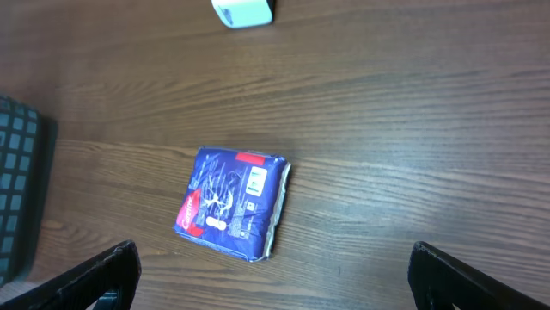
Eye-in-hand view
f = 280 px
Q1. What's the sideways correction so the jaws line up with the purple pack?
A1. 0.049m left.

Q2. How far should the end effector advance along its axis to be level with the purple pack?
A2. 0.205m.

